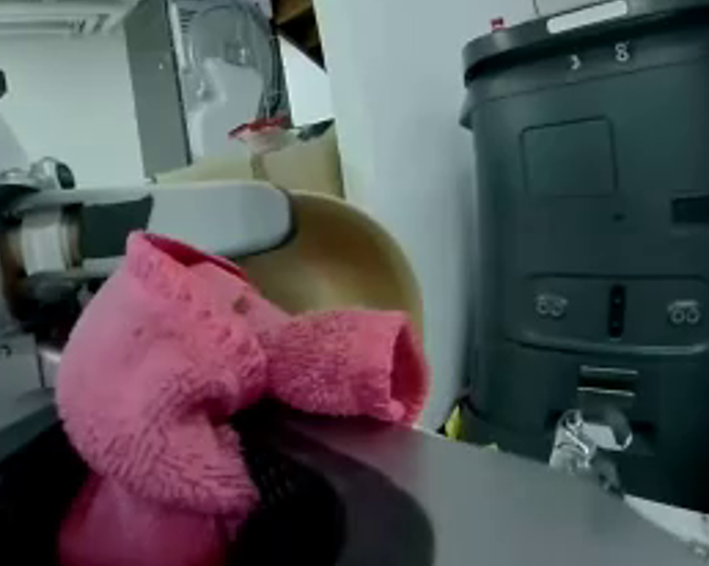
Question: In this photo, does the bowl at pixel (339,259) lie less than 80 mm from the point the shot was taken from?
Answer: nope

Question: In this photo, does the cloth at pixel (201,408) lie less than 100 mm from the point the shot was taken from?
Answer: yep

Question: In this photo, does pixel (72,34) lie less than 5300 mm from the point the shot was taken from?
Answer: yep

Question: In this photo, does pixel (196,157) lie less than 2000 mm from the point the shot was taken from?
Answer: yep

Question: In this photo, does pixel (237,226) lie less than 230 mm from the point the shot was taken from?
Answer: yep

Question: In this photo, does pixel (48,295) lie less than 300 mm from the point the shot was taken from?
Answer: yep

